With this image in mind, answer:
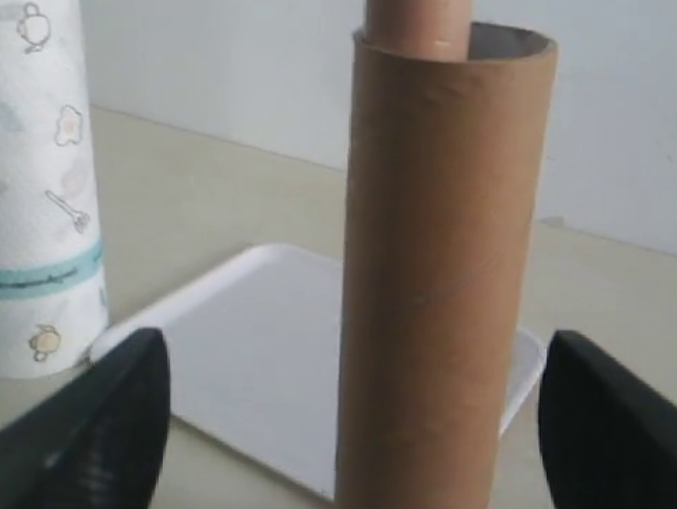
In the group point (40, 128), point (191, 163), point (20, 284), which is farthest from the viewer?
point (191, 163)

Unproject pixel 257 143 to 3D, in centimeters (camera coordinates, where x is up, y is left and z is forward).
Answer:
(13.2, 9.7, 82.7)

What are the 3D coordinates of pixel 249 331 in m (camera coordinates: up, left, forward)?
(-0.053, 0.062, 0.503)

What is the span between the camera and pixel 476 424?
193 mm

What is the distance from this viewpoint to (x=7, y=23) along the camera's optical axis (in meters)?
0.37

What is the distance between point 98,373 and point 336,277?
466mm

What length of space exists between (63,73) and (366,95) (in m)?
0.30

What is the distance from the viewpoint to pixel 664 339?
49.4 cm

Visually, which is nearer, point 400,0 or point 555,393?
point 555,393

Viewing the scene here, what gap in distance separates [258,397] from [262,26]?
0.45 metres

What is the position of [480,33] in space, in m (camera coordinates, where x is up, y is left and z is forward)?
(0.057, -0.037, 0.175)

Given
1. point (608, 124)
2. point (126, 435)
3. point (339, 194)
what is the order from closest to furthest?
point (126, 435) → point (608, 124) → point (339, 194)

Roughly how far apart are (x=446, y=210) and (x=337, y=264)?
1.387 feet

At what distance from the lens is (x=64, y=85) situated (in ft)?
1.33

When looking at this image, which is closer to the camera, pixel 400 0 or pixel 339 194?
pixel 400 0

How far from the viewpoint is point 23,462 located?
79 millimetres

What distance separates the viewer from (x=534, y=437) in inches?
16.14

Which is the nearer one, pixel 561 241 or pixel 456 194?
pixel 456 194

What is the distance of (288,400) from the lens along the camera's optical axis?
439 mm

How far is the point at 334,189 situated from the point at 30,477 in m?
0.66

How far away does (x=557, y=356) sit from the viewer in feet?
0.38

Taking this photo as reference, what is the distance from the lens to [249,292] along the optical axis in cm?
54.8
